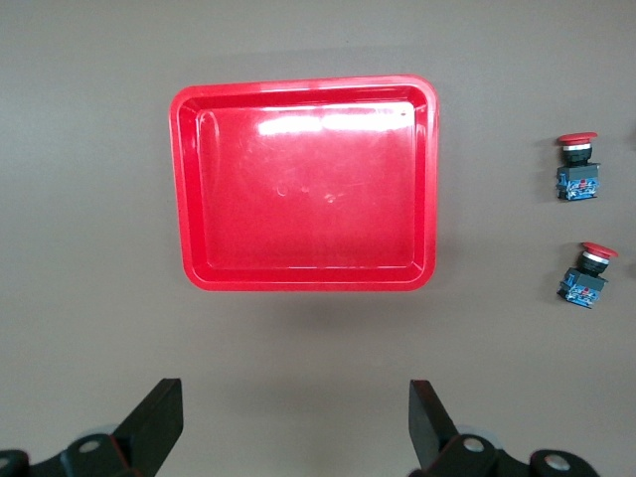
The red tray at (303, 185) sits 38 cm from the gripper's fingertips.
